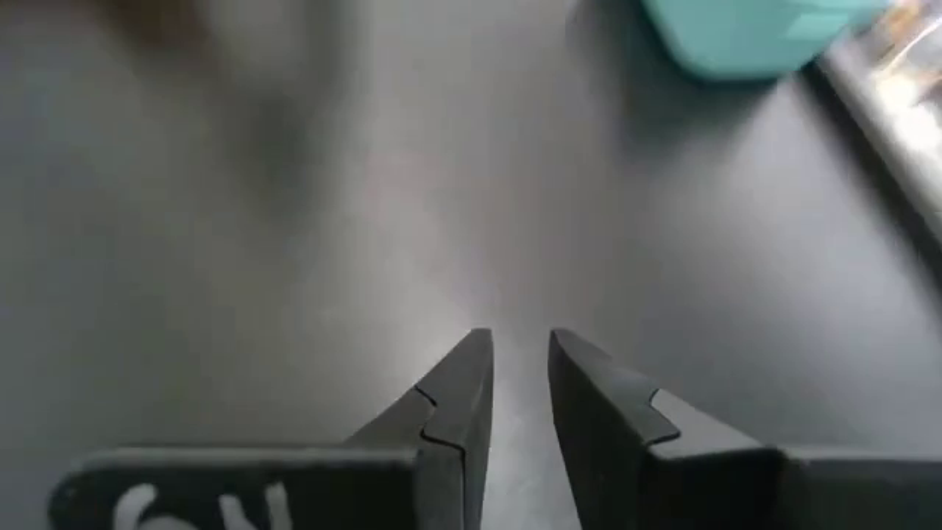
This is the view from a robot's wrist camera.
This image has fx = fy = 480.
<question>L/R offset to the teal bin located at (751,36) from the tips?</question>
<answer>Right: 6.7 in.</answer>
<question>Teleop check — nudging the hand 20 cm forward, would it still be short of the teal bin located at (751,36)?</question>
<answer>Yes.</answer>
